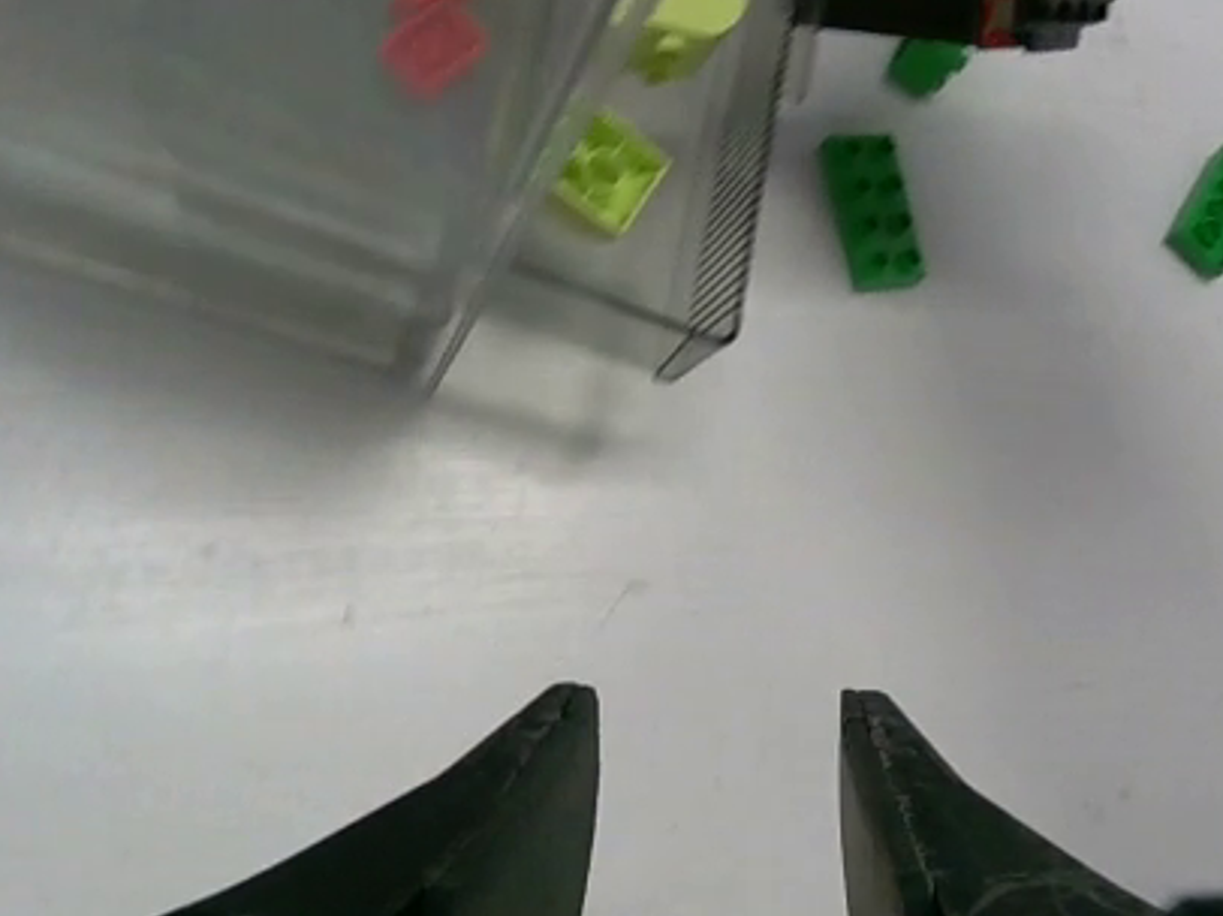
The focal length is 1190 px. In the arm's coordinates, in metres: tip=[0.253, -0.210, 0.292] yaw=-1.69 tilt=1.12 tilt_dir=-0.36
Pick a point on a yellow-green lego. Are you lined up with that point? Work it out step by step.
Yellow-green lego: at (616, 170)
Going straight down, the gripper lands at: (387, 761)
Gap right in the picture ≈ 0.046 m
Gap up in the picture ≈ 0.182 m
Picture right, in the arm's axes = (cos(yaw), sin(yaw)) = (cos(-1.69), sin(-1.69)) = (-0.119, -0.993)
Picture up, in the arm's axes = (-sin(yaw), cos(yaw)) = (0.993, -0.119)
Move = gap right · picture right + gap up · picture up = 0.046 · (-0.119, -0.993) + 0.182 · (0.993, -0.119) = (0.175, -0.067) m
Goal = tip + move = (0.253, -0.210) + (0.175, -0.067) = (0.428, -0.277) m
Distance to move = √(0.175² + (-0.067)²) = 0.187 m
Lined up (within 0.02 m)? 0.187 ≥ 0.02, so no
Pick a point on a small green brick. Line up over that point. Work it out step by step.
Small green brick: at (863, 164)
Going straight down, the gripper lands at: (387, 761)
Gap right in the picture ≈ 0.173 m
Gap up in the picture ≈ 0.247 m
Picture right, in the arm's axes = (cos(yaw), sin(yaw)) = (cos(-1.69), sin(-1.69)) = (-0.119, -0.993)
Picture up, in the arm's axes = (-sin(yaw), cos(yaw)) = (0.993, -0.119)
Move = gap right · picture right + gap up · picture up = 0.173 · (-0.119, -0.993) + 0.247 · (0.993, -0.119) = (0.225, -0.201) m
Goal = tip + move = (0.253, -0.210) + (0.225, -0.201) = (0.478, -0.411) m
Distance to move = √(0.225² + (-0.201)²) = 0.302 m
Lined up before the move (within 0.02 m)? 0.302 ≥ 0.02, so no
